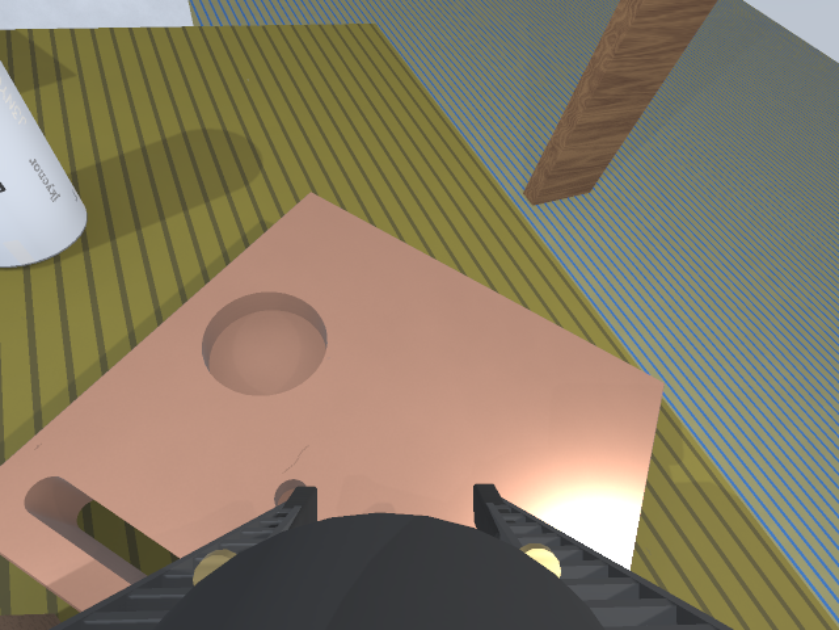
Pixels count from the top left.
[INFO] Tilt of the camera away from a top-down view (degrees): 35°
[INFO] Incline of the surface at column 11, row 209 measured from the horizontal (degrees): 90°
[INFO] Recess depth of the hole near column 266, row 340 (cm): 1.4 centimetres
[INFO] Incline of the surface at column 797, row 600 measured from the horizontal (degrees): 0°
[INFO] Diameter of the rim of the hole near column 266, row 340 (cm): 4.6 centimetres
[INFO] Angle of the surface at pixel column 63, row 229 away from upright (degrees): 0°
